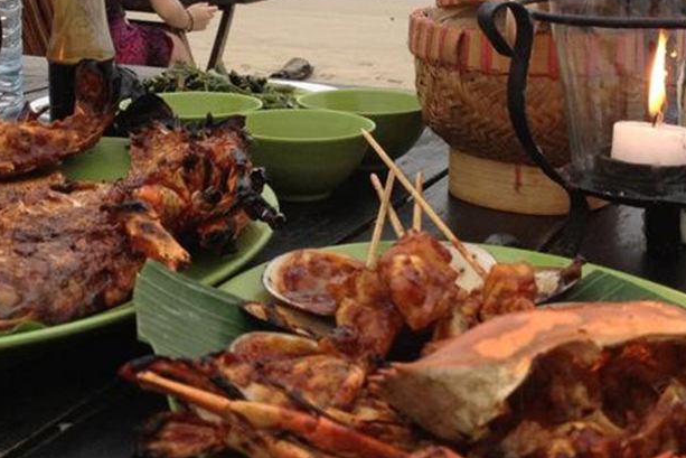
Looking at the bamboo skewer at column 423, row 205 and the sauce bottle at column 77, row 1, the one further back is the sauce bottle.
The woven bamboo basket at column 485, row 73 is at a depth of 1161 millimeters.
